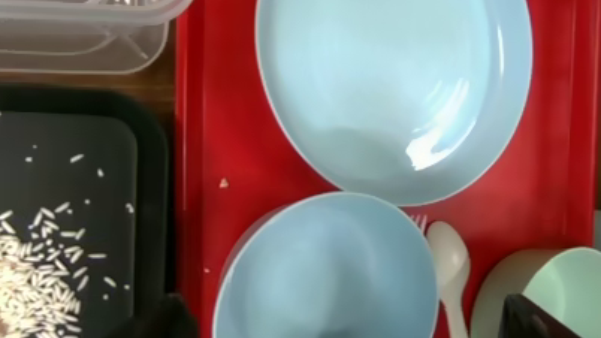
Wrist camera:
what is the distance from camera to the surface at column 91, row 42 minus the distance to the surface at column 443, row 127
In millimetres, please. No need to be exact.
roughly -74 millimetres
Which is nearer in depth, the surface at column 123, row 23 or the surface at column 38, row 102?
the surface at column 123, row 23
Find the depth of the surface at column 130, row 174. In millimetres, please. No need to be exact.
roughly 241 millimetres
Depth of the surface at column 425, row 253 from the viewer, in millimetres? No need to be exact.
roughly 252 millimetres
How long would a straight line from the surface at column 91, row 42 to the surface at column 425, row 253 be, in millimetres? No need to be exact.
roughly 192 millimetres
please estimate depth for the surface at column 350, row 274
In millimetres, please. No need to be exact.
roughly 288 millimetres
